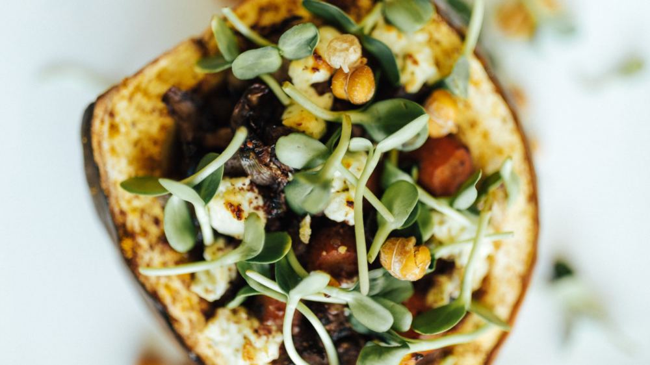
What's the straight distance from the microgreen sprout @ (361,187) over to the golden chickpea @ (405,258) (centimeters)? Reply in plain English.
The straight-line distance between the microgreen sprout @ (361,187) and the golden chickpea @ (405,258) is 1.7 centimeters.

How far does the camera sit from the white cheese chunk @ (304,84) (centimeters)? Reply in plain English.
The white cheese chunk @ (304,84) is at a depth of 12.5 centimeters.

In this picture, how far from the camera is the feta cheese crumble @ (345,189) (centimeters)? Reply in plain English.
The depth of the feta cheese crumble @ (345,189) is 12.2 centimeters.

